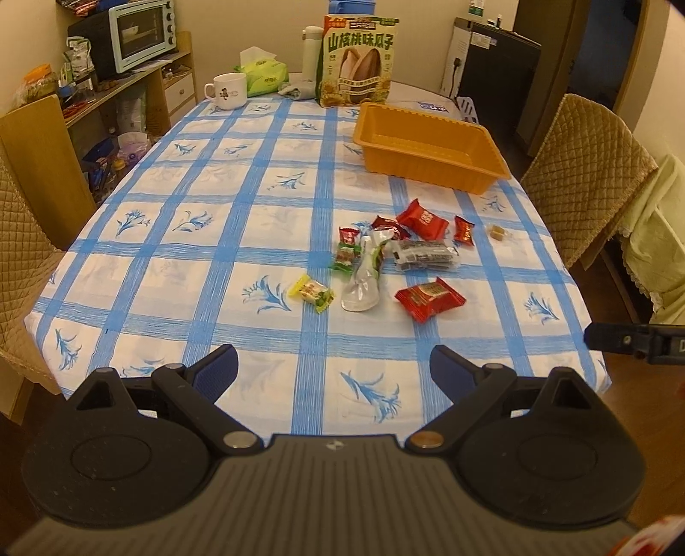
Please verify whether the lens is less than 28 cm from the bare orange tray at 433,148. no
Relative to the camera, is pixel 268,173 nearer than pixel 543,69? yes
Is pixel 361,193 less than 80 cm away from where the picture was taken? yes
Depth check: which is nearer the camera, pixel 147,187 or pixel 138,102? Answer in a sentence. Pixel 147,187 is closest.
Pixel 505,169 and pixel 242,360: which is further from the camera? Answer in a sentence. The more distant is pixel 505,169.
